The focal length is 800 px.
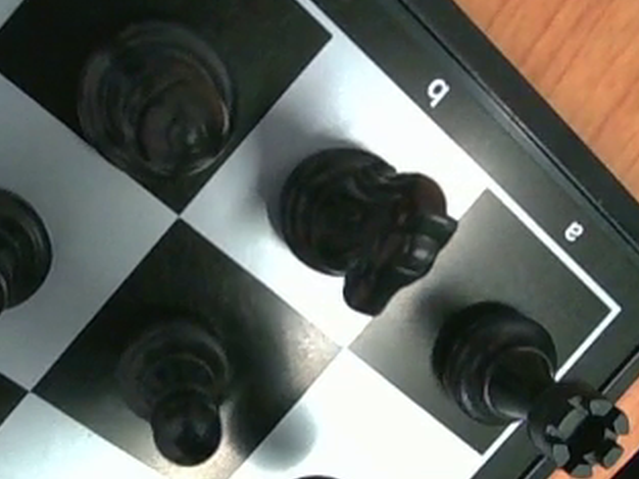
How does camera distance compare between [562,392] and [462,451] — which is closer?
[562,392]

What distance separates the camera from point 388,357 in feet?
0.395

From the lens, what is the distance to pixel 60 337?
107 millimetres

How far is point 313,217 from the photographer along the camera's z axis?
103 mm

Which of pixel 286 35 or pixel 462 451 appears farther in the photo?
pixel 462 451

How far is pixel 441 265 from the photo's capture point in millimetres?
119

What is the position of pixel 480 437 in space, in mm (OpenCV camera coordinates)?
(26, 32, 128)

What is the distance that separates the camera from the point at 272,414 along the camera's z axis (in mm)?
118

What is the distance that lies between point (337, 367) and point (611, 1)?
0.250 feet

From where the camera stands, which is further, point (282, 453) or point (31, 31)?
point (282, 453)

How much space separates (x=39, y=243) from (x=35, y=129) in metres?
0.014

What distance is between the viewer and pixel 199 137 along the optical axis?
7.3 cm

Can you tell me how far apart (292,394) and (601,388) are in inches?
2.07

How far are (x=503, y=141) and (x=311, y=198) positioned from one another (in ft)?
0.104

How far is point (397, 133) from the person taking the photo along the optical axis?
11.2cm

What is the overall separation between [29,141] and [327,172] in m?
0.038

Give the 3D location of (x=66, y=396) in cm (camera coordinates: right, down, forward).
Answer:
(-3.5, 2.2, 10.9)

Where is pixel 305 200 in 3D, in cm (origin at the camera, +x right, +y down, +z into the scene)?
(-0.2, -0.5, 10.5)

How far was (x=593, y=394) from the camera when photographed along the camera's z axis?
101mm

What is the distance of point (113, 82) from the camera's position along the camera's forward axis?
0.298 ft

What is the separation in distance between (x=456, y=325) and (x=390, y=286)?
0.118 feet
